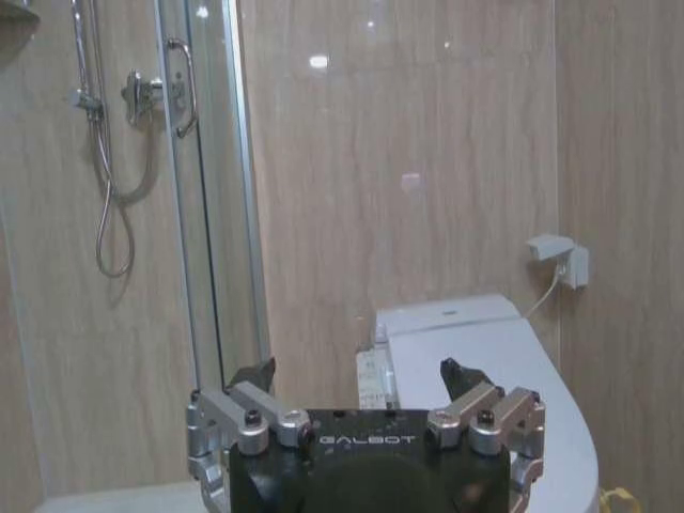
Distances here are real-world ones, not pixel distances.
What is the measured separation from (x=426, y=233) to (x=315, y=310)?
0.43 metres

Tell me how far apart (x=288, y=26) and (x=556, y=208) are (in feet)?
3.34

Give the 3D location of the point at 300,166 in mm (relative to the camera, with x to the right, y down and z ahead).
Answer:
(-152, -240, 1162)

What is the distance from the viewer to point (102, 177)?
1.14 m

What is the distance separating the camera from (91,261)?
3.846ft

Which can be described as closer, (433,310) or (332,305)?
(433,310)

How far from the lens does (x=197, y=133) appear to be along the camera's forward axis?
78.4 cm

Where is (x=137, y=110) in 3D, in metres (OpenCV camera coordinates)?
(-0.640, -0.348, 1.059)

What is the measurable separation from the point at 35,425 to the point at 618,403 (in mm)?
1872

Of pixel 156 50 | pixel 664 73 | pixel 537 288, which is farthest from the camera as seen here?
pixel 537 288

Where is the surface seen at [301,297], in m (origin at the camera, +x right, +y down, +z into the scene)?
(-0.153, 0.092, 1.205)

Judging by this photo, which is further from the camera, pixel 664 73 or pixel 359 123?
pixel 359 123

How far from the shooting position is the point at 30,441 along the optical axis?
1.23 metres

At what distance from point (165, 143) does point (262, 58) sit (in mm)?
381

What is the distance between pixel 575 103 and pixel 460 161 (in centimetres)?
36.7

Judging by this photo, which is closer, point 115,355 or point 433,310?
point 433,310

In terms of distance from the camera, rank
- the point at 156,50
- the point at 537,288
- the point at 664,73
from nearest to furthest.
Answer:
1. the point at 664,73
2. the point at 156,50
3. the point at 537,288

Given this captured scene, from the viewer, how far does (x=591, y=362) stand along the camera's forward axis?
108.6 cm

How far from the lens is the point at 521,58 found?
115.2cm

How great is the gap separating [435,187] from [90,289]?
1206mm

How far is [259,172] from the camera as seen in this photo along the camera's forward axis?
1160 millimetres

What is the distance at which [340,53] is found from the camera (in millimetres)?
1130

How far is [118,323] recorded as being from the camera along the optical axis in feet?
3.92
